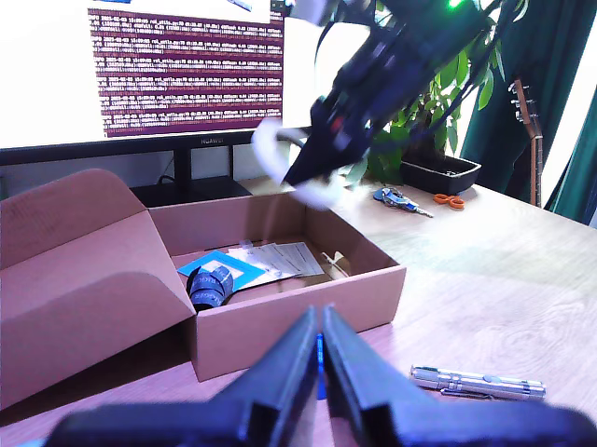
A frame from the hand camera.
point (x=500, y=118) z-depth	42.0 inches.
point (x=580, y=338) depth from viewpoint	17.5 inches.
additional distance point (x=236, y=155) beyond point (x=363, y=425)	26.4 inches.
lens-to-point (x=134, y=223) distance	17.4 inches.
distance from point (x=363, y=425) to point (x=383, y=109)	11.7 inches.
